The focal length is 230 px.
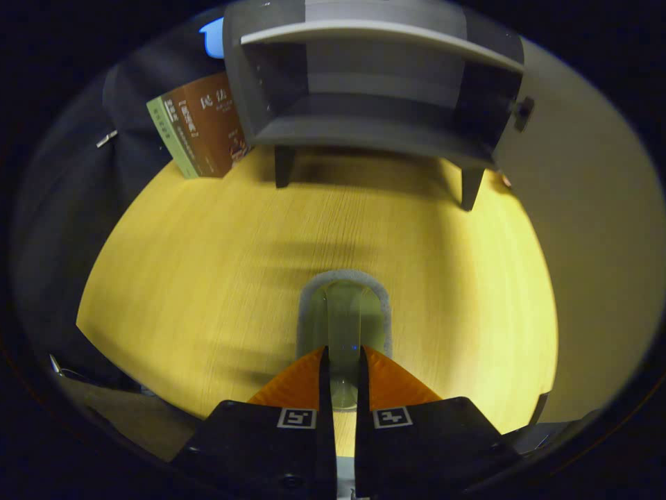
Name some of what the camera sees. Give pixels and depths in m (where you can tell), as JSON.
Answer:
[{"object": "pale wall", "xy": [589, 230]}, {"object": "brown-and-green book", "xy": [200, 128], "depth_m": 0.318}, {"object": "grey cabinet", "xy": [374, 91], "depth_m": 0.418}]

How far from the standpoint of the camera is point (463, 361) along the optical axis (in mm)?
218

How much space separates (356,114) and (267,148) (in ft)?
0.780

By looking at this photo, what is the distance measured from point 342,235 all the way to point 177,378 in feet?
1.182

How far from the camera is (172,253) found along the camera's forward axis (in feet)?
1.085

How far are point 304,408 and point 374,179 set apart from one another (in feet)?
1.277

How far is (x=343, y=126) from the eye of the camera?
290mm

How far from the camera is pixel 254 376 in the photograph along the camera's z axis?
9.08 inches

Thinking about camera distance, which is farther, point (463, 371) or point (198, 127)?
point (198, 127)

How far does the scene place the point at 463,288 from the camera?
272mm

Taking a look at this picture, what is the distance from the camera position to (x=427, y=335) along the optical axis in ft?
0.801

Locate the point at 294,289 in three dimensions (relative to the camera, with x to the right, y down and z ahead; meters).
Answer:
(-0.051, 0.059, 0.289)

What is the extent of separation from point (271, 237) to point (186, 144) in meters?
0.312

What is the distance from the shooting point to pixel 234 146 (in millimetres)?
424

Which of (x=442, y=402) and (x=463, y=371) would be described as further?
(x=463, y=371)

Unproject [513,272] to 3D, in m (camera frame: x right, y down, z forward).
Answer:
(0.284, 0.038, 0.276)

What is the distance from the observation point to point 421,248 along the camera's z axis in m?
0.309

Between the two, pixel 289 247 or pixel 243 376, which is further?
pixel 289 247
